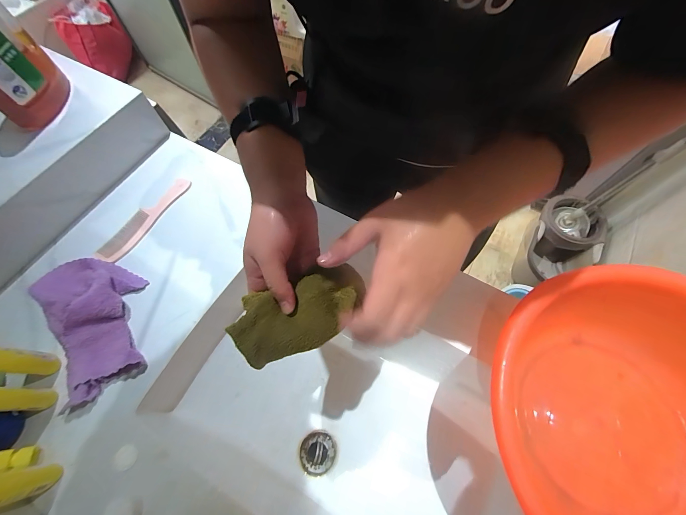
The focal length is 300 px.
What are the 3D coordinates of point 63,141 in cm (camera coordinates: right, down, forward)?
(-49.2, -20.4, 52.4)

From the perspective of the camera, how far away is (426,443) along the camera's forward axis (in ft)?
1.650

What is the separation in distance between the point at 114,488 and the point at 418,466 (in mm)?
439

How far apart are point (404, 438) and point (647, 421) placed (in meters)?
0.344

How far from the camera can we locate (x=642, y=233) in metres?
1.001

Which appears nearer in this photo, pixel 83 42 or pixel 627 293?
pixel 627 293

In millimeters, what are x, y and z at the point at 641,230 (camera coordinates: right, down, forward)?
(1018, -90, 1015)

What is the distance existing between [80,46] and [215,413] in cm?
239.1

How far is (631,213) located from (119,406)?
1.611 m

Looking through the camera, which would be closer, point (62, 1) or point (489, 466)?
point (489, 466)

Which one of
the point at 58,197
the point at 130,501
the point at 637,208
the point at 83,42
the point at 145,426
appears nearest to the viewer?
the point at 130,501

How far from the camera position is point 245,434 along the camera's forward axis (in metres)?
0.514

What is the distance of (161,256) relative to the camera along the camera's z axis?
1.779ft

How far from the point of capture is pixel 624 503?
36.7 cm

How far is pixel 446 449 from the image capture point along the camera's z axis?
491 mm

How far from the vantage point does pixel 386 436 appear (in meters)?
0.527

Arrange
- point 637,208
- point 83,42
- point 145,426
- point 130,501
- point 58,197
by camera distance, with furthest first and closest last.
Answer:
point 83,42, point 637,208, point 58,197, point 145,426, point 130,501

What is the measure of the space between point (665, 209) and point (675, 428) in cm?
90.3

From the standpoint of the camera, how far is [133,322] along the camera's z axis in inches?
19.26

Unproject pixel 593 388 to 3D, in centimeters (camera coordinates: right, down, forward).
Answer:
(36.3, 18.9, 43.1)

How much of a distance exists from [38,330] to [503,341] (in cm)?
71.1

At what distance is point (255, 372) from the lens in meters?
0.555

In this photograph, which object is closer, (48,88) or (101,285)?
(101,285)
